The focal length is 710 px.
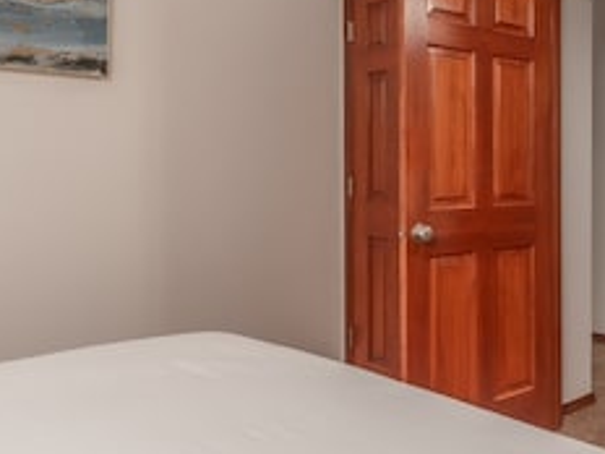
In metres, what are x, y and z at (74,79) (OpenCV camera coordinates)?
(-0.83, -0.58, 3.17)

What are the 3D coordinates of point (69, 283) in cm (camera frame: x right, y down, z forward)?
(-84, 22, 315)

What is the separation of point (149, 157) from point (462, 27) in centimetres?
143

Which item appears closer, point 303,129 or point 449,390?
point 449,390

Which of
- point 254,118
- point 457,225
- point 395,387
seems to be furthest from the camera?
point 254,118

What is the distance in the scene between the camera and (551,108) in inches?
122

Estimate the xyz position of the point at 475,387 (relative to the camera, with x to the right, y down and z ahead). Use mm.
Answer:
(716, 665, 2877)

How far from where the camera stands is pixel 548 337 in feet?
10.2

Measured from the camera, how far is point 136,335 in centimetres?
328

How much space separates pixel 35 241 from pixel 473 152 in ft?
5.55

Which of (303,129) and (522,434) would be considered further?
(303,129)

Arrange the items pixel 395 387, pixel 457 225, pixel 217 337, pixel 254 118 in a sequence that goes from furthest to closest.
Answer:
pixel 254 118
pixel 457 225
pixel 217 337
pixel 395 387

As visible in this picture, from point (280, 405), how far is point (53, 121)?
79.8 inches

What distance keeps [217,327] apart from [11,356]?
2.56 ft

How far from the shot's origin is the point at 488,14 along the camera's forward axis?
113 inches

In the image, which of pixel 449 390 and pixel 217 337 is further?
pixel 449 390

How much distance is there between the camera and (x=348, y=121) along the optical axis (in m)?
3.80

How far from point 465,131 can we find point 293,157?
1.08 metres

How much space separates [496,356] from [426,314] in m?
0.47

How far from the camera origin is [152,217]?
3330mm

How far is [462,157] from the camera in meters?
2.83

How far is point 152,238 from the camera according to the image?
333 cm

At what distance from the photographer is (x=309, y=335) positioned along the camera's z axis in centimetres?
375
